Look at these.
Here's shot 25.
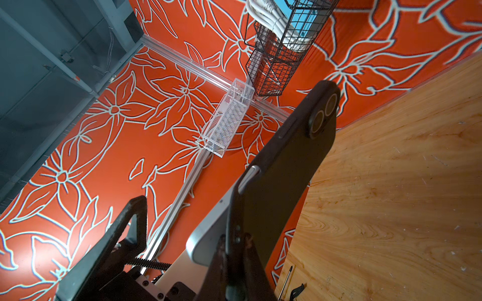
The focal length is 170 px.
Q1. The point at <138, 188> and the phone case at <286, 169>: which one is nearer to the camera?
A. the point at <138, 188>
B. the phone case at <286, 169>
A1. B. the phone case at <286, 169>

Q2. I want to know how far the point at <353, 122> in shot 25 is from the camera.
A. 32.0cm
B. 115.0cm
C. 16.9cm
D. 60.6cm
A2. D. 60.6cm

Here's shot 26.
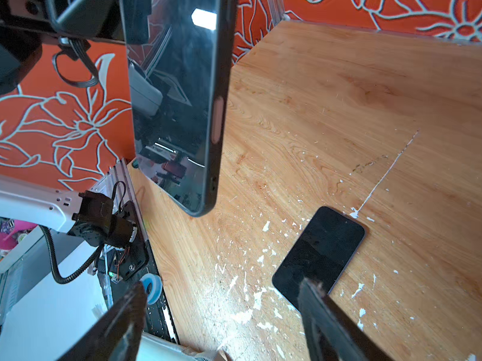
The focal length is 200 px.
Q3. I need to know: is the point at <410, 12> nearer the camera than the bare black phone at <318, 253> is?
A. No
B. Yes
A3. A. No

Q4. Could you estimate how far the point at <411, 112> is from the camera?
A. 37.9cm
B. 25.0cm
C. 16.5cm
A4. A. 37.9cm

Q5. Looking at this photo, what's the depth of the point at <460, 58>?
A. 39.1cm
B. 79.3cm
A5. A. 39.1cm

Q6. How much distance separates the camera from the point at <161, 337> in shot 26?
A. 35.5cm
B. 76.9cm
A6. A. 35.5cm

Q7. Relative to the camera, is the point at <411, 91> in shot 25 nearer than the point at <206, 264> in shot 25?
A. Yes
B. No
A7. B. No

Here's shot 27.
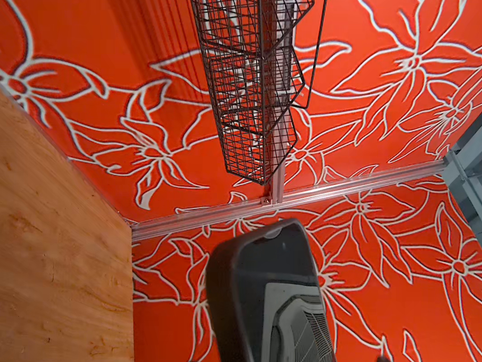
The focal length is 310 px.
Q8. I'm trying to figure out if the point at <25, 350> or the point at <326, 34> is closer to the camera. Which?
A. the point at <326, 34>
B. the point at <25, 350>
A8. B. the point at <25, 350>

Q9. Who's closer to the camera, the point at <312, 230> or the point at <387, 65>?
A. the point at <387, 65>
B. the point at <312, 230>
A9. A. the point at <387, 65>

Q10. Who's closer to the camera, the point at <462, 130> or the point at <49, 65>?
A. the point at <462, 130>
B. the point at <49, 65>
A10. B. the point at <49, 65>

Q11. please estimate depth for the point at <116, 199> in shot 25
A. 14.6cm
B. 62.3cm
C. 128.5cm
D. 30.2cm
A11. B. 62.3cm

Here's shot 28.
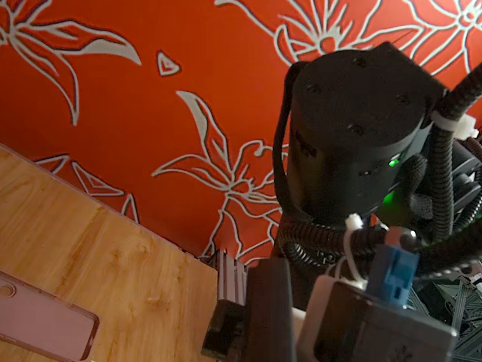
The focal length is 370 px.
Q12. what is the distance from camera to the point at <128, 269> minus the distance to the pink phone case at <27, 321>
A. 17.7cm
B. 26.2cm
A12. A. 17.7cm

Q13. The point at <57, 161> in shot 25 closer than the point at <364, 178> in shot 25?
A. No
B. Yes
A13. A. No

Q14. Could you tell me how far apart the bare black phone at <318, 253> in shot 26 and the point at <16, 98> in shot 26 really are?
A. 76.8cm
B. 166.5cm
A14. A. 76.8cm

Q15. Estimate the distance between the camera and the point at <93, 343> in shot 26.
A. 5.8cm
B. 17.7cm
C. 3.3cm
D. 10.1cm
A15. A. 5.8cm

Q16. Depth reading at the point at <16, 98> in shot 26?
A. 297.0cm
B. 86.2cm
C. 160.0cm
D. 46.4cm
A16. D. 46.4cm

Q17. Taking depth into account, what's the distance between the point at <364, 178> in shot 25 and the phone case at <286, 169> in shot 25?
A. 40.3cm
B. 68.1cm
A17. A. 40.3cm

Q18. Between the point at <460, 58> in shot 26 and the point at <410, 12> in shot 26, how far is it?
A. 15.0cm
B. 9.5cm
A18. A. 15.0cm

